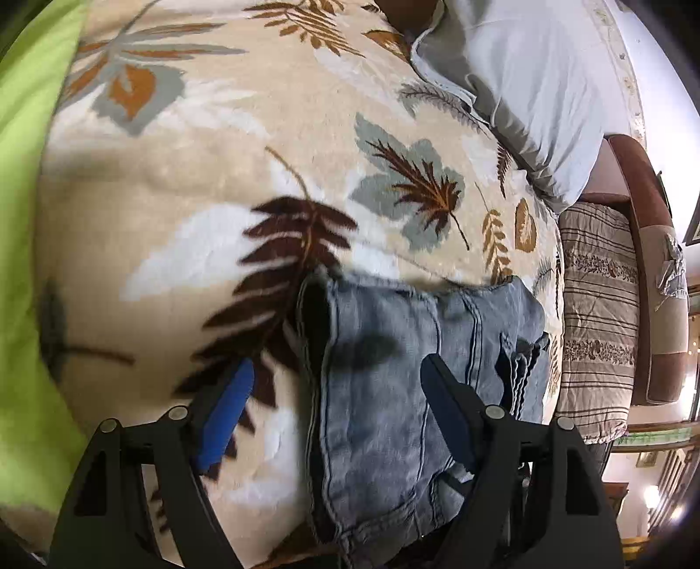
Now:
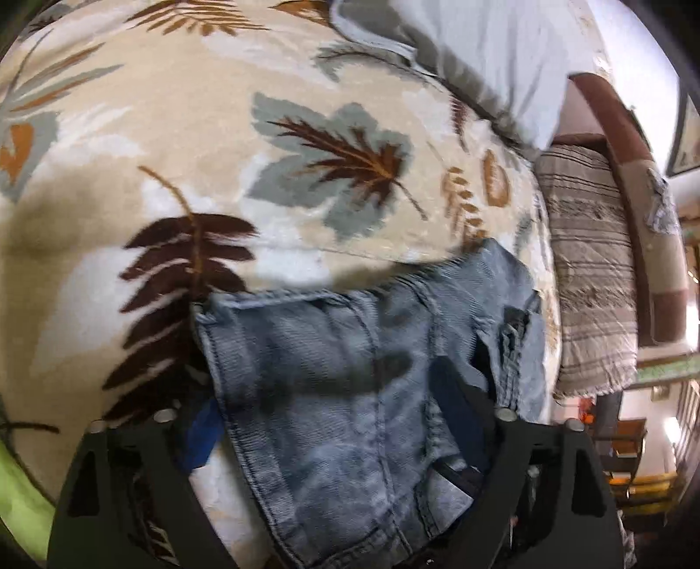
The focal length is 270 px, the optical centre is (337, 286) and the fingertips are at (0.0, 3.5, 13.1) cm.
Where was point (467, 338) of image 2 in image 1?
[496, 348]
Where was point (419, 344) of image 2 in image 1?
[465, 340]
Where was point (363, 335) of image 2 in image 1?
[432, 324]
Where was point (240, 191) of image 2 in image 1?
[345, 192]
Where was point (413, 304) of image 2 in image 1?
[463, 310]
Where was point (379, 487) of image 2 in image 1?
[415, 463]
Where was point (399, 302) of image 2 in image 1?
[454, 306]
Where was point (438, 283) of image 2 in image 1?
[479, 299]
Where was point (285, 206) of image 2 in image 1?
[376, 213]
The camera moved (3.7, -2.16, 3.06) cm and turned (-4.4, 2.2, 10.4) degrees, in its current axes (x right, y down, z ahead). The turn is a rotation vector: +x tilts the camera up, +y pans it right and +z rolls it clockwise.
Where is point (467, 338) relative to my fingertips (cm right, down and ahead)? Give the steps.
Match in image 1: (496, 348)
Lens distortion: significant, but it mostly cancels in the depth
Corrected for the turn = (496, 348) rotated by (4.4, -2.2, -10.4) degrees = (487, 298)
Disparity in y = 298 - 338 = -40 px
Pixels from centre = 298 - 286 = 12 px
Depth = (focal length · move down - pixels from centre · move ahead) / disparity = (270 · (-2.16) - 12 · 3.06) / (-40) = (-583.2 - 36.72) / (-40) = -619.92 / (-40) = 15.5 cm
Right of the camera ≈ 8.3 cm
Down from the camera ≈ 3.3 cm
Offset = (right, down, depth) - fingertips = (8.3, 3.3, 15.5) - (0.0, 3.5, 13.1) = (8.3, -0.2, 2.4) cm
If I closed now, would that point be between the fingertips? no
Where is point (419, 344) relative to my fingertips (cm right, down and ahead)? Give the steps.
Match in image 1: (465, 340)
Lens distortion: small
Corrected for the turn = (465, 340) rotated by (4.4, -2.2, -10.4) degrees = (457, 296)
Disparity in y = 296 - 344 = -48 px
Pixels from centre = 296 - 286 = 10 px
Depth = (focal length · move down - pixels from centre · move ahead) / disparity = (270 · (-2.16) - 10 · 3.06) / (-48) = (-583.2 - 30.6) / (-48) = -613.8 / (-48) = 12.8 cm
Right of the camera ≈ 4.1 cm
Down from the camera ≈ 2.9 cm
Offset = (right, down, depth) - fingertips = (4.1, 2.9, 12.8) - (0.0, 3.5, 13.1) = (4.1, -0.6, -0.3) cm
If I closed now, would that point be between the fingertips? maybe
